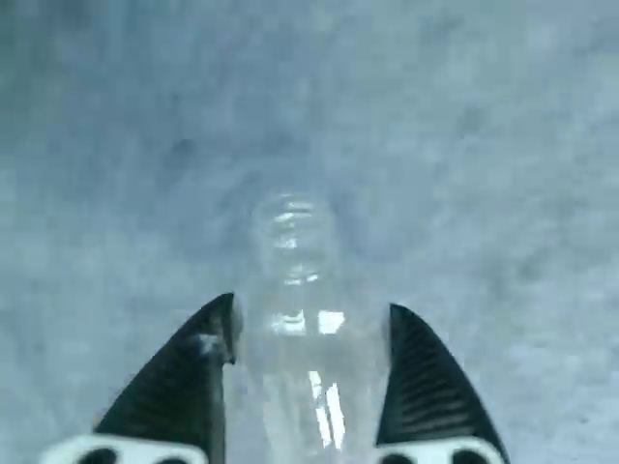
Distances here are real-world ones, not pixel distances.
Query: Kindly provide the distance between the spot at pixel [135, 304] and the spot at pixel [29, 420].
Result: Roughly 3.1 inches.
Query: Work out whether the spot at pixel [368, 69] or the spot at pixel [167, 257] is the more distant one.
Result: The spot at pixel [167, 257].
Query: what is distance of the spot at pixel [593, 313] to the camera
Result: Roughly 5.6 inches.
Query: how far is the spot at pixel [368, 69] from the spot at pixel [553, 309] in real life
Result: Roughly 3.9 inches.
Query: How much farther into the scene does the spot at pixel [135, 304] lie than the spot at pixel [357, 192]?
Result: Roughly 0.8 inches.
